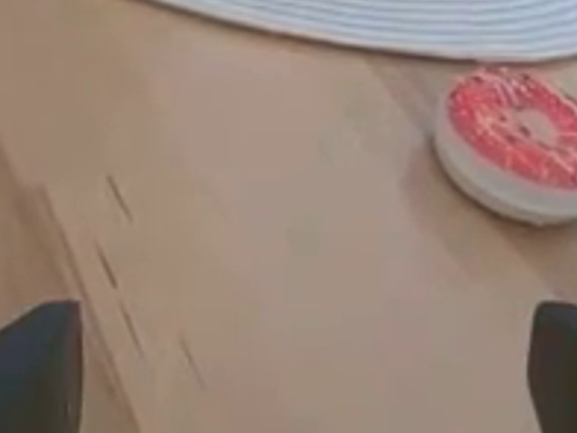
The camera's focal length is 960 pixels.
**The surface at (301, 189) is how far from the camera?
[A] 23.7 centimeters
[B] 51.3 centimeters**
[A]

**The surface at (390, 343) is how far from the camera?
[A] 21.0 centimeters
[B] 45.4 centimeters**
[A]

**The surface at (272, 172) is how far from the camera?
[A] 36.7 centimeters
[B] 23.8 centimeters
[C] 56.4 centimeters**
[B]

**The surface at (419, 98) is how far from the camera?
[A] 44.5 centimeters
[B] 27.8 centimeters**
[B]

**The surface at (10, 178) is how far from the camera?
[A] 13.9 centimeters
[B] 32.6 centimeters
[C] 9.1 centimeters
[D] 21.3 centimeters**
[D]

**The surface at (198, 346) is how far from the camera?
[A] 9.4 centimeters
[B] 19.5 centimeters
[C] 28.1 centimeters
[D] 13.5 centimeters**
[B]

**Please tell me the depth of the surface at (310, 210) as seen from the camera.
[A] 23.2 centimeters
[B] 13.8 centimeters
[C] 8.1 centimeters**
[A]

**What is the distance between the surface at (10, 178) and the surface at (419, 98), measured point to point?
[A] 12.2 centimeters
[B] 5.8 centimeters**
[A]

